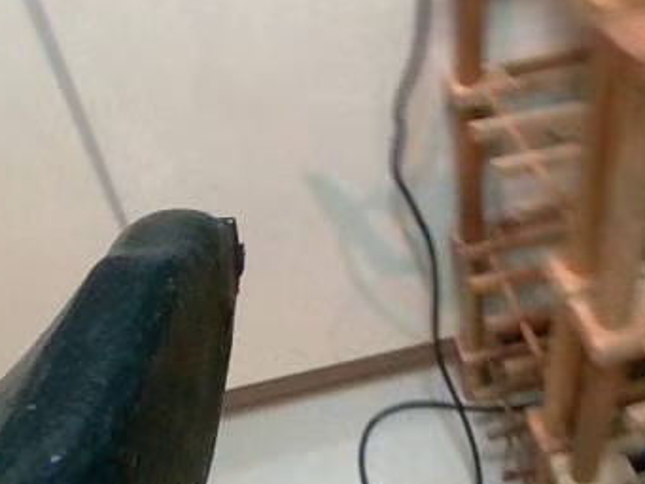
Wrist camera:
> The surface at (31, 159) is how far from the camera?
~63.8 centimeters
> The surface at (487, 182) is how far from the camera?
~71.1 centimeters
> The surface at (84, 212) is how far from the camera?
~68.3 centimeters
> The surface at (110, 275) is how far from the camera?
~7.7 centimeters
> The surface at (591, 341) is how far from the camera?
~42.3 centimeters
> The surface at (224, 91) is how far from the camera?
~61.8 centimeters
